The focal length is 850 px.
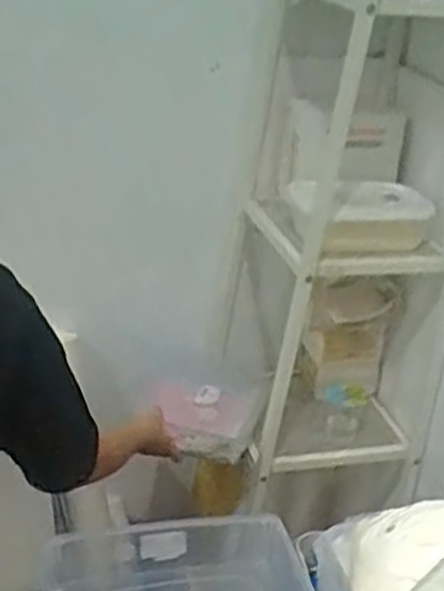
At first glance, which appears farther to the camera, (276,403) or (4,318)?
(276,403)

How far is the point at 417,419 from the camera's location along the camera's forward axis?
1537mm

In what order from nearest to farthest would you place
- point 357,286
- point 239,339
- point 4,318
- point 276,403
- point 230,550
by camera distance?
point 4,318 < point 230,550 < point 276,403 < point 357,286 < point 239,339

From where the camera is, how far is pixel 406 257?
4.568ft

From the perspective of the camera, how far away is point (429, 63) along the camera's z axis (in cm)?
154.3

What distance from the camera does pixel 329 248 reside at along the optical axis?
1.34 metres

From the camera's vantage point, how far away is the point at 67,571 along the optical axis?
3.282 ft

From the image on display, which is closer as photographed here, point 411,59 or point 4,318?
point 4,318

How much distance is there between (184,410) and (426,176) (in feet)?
1.88

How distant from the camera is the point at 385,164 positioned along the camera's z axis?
5.190 ft

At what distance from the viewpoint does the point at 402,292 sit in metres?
1.55

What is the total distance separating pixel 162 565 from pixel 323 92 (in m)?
0.89

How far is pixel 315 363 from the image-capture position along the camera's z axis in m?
1.67

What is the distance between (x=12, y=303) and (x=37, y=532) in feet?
0.92

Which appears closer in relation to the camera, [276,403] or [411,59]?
[276,403]

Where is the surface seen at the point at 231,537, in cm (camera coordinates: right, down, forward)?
(1.2, 31.0, 106.2)

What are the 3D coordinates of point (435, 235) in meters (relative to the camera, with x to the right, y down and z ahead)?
(0.350, -0.095, 1.414)

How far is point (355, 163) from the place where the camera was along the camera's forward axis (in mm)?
1568

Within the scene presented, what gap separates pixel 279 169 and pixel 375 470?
65.8cm

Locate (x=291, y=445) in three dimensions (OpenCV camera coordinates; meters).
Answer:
(0.127, 0.273, 1.532)

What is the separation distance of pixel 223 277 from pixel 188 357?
20.5 cm

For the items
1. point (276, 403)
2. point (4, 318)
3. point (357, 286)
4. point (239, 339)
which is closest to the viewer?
point (4, 318)

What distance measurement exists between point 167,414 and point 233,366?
1.212 feet
